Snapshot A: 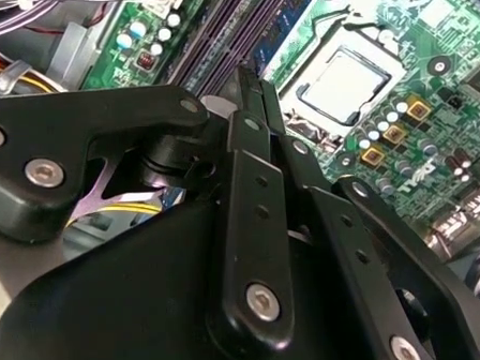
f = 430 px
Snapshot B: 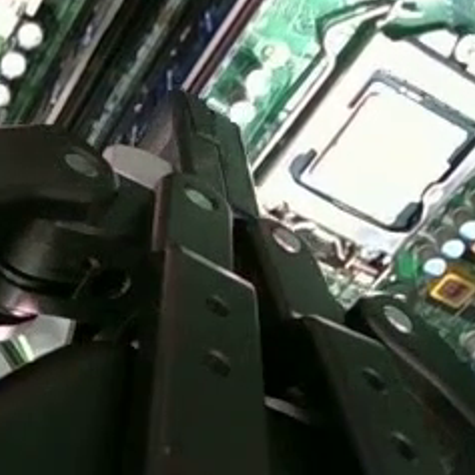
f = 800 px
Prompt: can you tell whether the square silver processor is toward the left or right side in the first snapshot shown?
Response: right

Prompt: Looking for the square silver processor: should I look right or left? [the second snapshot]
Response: right

